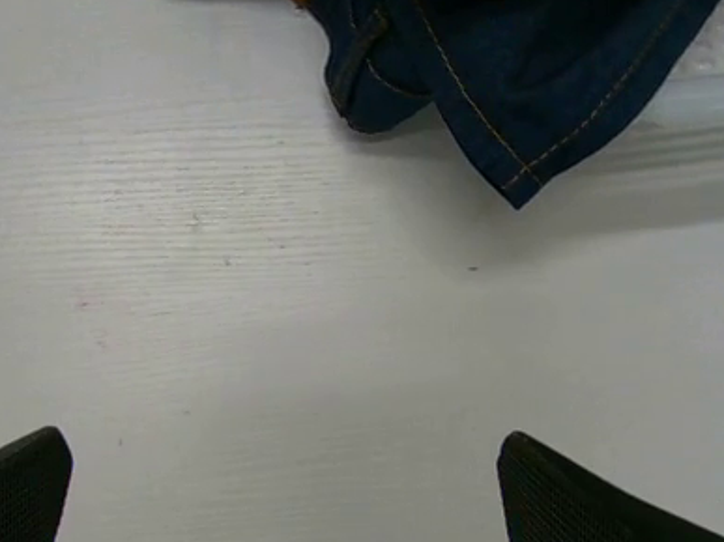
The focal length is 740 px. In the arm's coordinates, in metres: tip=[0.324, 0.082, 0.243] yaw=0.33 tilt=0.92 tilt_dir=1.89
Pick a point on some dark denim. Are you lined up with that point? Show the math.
Dark denim: pixel (541, 21)
Going straight down, the gripper lands at: (293, 412)
Offset right in the picture ≈ 0.094 m
Offset up in the picture ≈ 0.151 m
Picture right, in the arm's axes = (cos(yaw), sin(yaw)) = (cos(0.33), sin(0.33)) = (0.946, 0.324)
Picture up, in the arm's axes = (-sin(yaw), cos(yaw)) = (-0.324, 0.946)
Move = offset right · picture right + offset up · picture up = 0.094 · (0.946, 0.324) + 0.151 · (-0.324, 0.946) = (0.040, 0.173) m
Target = tip + move = (0.324, 0.082) + (0.040, 0.173) = (0.364, 0.255) m
Length of the move = √(0.040² + 0.173²) = 0.178 m
Lined up (within 0.02 m)? 0.178 ≥ 0.02, so no
